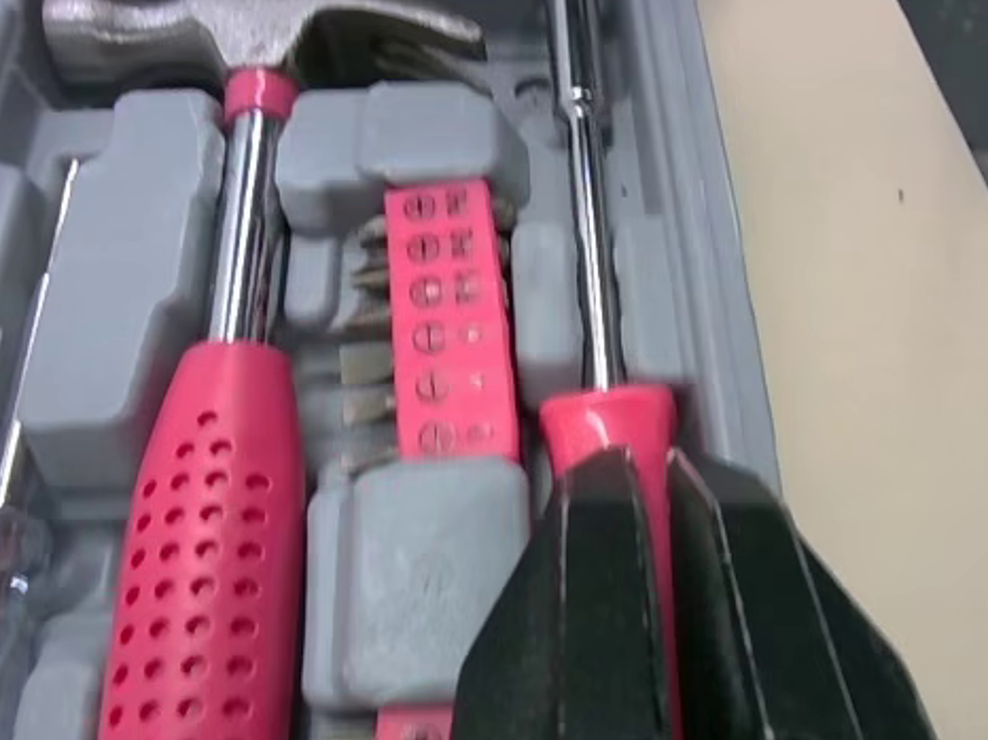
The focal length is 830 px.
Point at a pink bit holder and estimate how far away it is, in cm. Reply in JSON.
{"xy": [437, 295], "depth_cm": 11.2}
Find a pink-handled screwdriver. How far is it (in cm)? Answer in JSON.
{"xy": [586, 232], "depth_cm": 12.1}
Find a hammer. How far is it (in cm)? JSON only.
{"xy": [215, 594], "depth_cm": 9.6}
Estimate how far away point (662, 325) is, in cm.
11.3
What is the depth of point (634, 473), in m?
0.092
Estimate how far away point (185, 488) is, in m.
0.101
